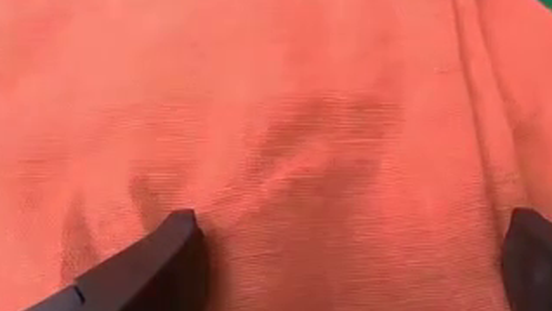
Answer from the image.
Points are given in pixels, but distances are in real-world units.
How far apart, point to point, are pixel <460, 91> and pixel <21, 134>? 0.103 m
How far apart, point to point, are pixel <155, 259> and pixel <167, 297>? 0.006 m
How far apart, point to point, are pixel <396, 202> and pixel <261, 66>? 0.044 m
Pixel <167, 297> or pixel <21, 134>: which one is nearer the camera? Pixel <167, 297>
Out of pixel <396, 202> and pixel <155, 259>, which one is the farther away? Pixel <396, 202>
